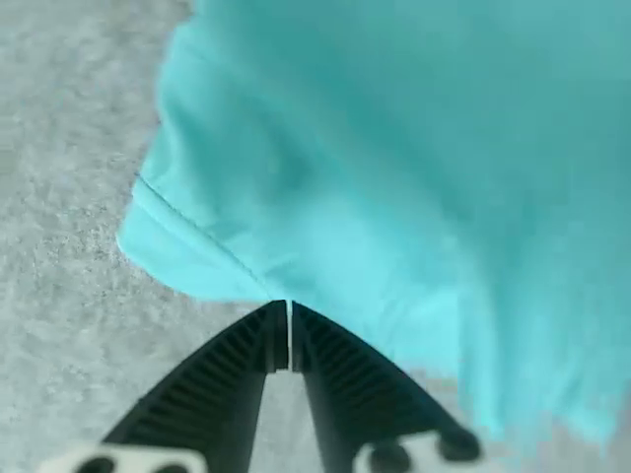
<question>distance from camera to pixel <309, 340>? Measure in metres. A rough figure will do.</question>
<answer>0.11 m</answer>
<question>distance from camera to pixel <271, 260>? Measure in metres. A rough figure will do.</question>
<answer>0.18 m</answer>
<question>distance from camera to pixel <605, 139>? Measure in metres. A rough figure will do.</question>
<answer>0.15 m</answer>
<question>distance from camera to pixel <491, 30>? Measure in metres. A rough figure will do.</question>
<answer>0.15 m</answer>
